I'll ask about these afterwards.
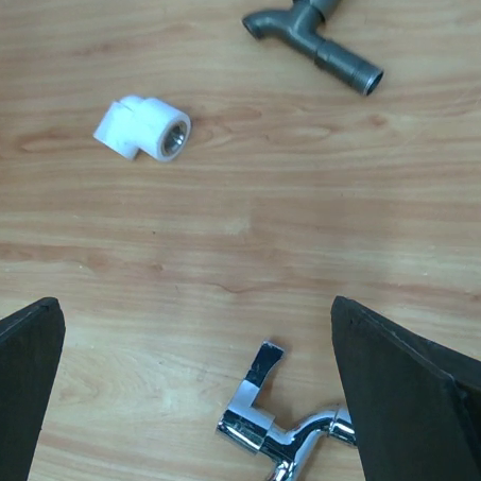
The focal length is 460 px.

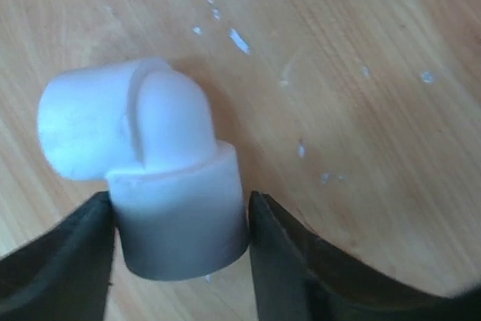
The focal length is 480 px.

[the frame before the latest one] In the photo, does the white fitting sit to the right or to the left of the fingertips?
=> left
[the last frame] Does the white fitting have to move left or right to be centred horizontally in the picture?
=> right
